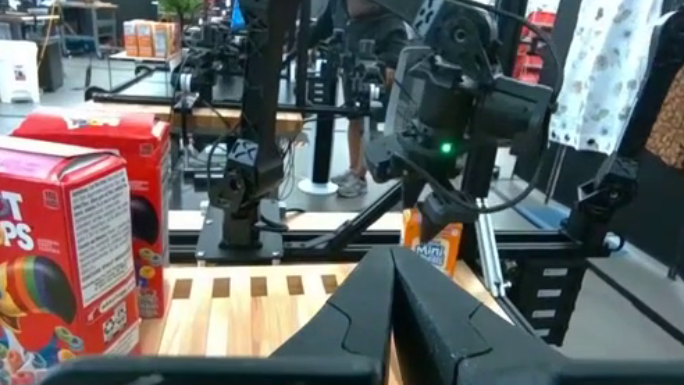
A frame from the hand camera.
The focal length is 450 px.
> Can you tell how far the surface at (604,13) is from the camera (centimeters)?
About 291.1 cm.
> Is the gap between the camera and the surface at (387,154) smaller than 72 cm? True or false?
True.
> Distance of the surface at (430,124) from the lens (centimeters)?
About 49.5 cm.
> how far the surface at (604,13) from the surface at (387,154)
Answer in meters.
About 3.150 m.
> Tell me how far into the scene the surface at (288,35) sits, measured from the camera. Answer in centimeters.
About 59.1 cm.
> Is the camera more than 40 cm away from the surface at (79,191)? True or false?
False.
